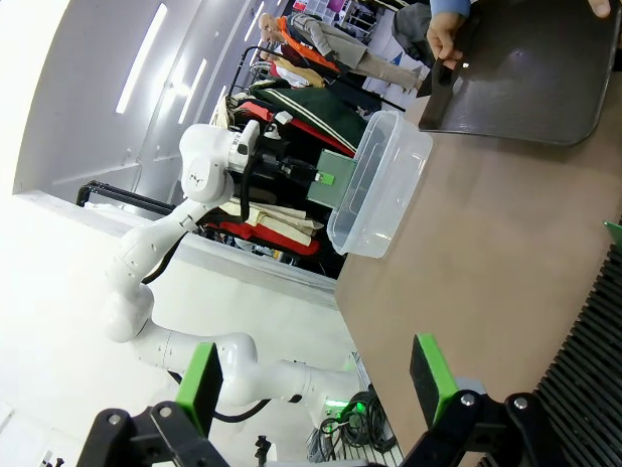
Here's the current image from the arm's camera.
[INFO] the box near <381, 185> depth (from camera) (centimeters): 71
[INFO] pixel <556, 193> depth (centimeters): 37
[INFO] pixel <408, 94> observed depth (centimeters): 345
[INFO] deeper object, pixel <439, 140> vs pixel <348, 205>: pixel <348, 205>
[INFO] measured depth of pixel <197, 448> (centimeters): 8
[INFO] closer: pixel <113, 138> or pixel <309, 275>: pixel <309, 275>
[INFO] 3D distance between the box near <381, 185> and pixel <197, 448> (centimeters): 67
